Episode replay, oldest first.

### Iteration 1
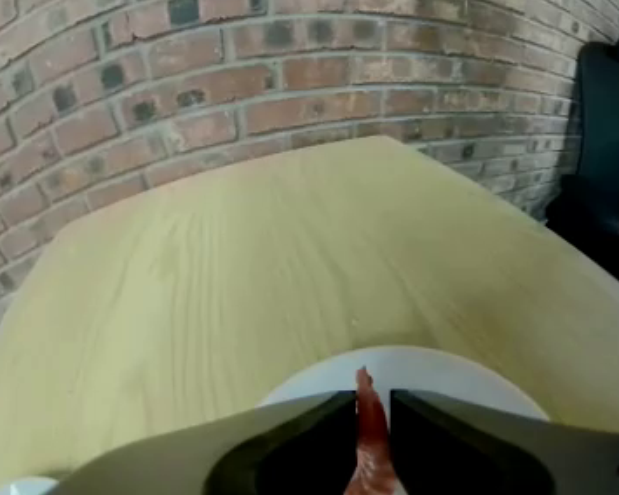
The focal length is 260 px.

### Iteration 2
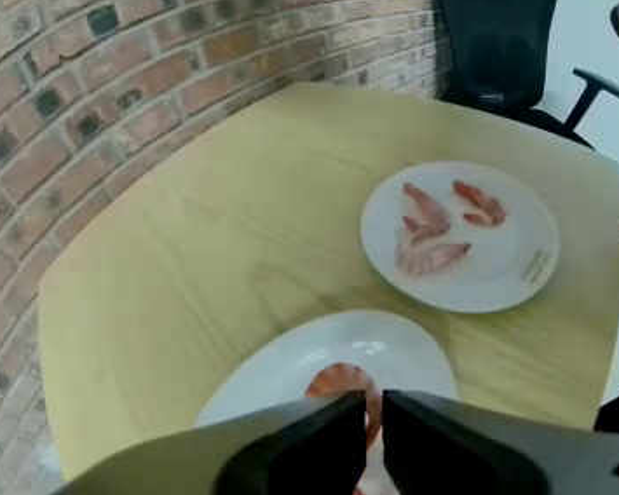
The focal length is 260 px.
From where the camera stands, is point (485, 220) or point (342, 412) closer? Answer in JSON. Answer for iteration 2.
{"result": "point (342, 412)"}
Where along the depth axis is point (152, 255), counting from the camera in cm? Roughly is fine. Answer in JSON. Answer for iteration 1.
{"result_cm": 26}
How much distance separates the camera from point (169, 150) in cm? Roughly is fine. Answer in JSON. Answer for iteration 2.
{"result_cm": 45}
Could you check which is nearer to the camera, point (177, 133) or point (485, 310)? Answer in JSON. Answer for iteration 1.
{"result": "point (485, 310)"}
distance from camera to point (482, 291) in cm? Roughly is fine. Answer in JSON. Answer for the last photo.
{"result_cm": 14}
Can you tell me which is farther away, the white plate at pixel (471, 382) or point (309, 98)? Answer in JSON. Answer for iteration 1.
{"result": "point (309, 98)"}
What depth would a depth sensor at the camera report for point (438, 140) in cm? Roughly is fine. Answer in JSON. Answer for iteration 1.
{"result_cm": 51}
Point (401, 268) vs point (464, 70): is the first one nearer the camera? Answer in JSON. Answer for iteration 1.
{"result": true}
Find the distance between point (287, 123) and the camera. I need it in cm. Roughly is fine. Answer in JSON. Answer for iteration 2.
{"result_cm": 40}
